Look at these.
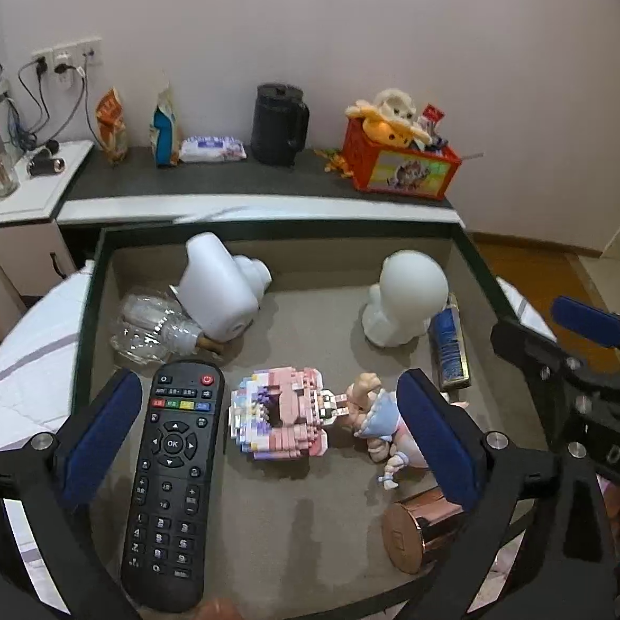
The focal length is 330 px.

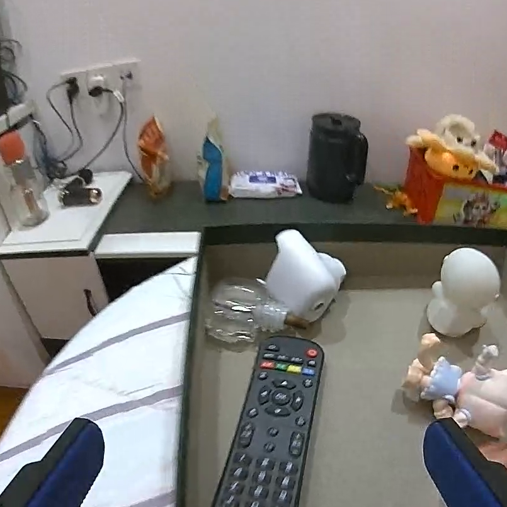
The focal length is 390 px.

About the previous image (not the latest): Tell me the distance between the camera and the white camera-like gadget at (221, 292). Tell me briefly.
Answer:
Roughly 18.5 centimeters from the viewpoint.
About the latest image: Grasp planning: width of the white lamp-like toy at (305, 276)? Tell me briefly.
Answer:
My estimate is 5.1 centimeters.
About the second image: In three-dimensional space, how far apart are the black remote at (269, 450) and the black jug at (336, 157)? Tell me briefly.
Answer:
~86.8 centimeters
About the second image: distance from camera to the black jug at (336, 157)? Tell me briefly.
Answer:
I'd estimate 91.6 centimeters.
